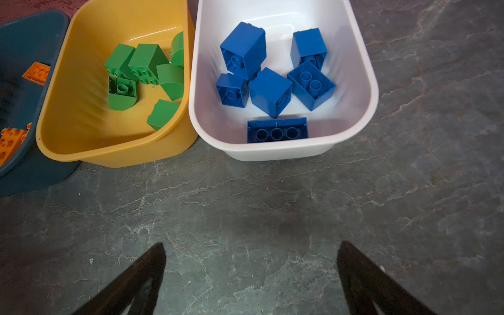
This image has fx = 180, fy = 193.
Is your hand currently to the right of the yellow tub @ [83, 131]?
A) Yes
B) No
A
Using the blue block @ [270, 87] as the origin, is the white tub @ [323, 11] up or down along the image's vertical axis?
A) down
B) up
B
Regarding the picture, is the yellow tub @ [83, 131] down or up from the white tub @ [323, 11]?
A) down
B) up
A
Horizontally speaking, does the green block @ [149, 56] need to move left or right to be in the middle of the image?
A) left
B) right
B
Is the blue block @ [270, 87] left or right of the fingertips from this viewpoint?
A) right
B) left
A
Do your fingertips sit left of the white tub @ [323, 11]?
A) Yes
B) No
A
